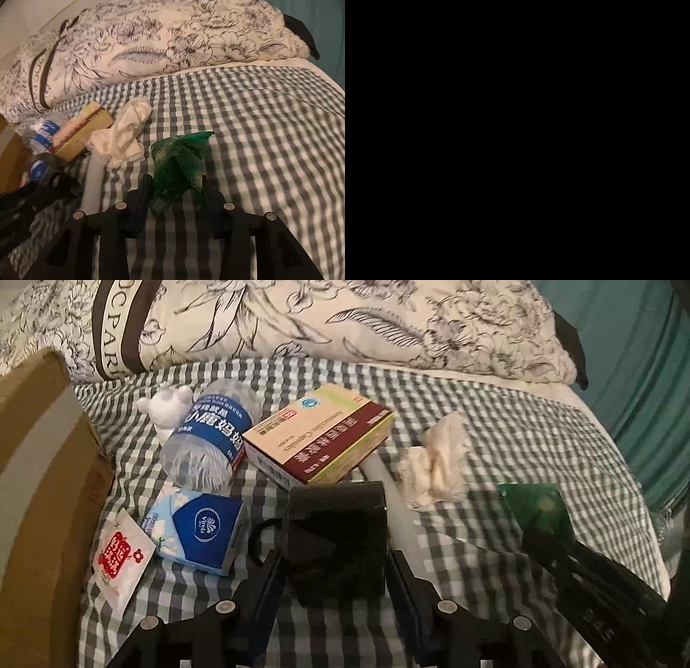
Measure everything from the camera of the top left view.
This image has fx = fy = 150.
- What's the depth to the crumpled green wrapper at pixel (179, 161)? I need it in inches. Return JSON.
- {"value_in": 4.2}
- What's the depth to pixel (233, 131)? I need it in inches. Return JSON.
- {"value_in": 6.6}
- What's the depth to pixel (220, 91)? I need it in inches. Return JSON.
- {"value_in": 8.8}
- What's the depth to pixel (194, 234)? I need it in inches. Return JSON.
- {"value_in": 4.1}
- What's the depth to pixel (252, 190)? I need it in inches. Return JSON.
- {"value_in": 4.7}
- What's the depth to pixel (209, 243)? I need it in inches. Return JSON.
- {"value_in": 3.8}
